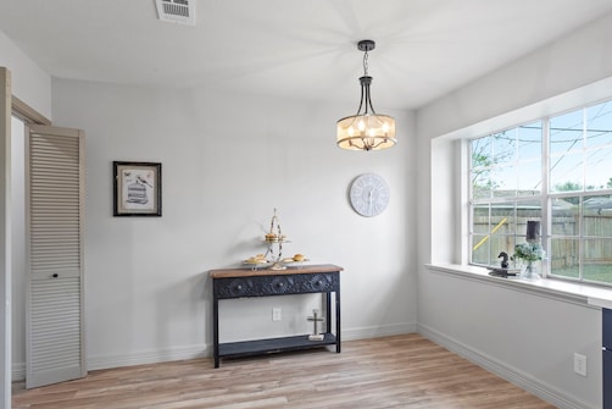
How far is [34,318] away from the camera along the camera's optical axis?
3.23m

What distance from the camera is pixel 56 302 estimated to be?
10.9 feet

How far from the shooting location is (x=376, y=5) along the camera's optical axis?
7.58ft

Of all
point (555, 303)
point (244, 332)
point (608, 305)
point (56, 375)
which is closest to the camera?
point (608, 305)

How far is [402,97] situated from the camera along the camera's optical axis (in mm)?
4037

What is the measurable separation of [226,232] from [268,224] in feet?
1.43

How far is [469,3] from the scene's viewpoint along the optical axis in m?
2.26

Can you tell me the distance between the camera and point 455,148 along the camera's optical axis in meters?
4.30

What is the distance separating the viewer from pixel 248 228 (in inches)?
159

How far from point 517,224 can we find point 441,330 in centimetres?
137

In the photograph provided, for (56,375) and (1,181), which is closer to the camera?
(1,181)

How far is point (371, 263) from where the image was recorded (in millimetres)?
4364

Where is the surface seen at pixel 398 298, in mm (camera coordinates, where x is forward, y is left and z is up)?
(4436, -1077, -1094)

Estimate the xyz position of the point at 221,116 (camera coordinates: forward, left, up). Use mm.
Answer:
(4025, 838, 874)

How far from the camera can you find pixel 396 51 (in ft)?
9.65

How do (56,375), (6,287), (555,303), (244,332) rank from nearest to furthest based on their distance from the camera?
1. (6,287)
2. (555,303)
3. (56,375)
4. (244,332)

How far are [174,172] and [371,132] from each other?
216 cm

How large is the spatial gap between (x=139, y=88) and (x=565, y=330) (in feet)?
13.5

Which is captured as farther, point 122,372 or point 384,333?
point 384,333

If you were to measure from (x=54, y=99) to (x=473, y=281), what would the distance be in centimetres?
414

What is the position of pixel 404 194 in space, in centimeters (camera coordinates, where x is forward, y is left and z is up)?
(451, -116, 11)

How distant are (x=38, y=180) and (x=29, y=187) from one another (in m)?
0.08

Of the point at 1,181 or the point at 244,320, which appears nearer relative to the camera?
the point at 1,181
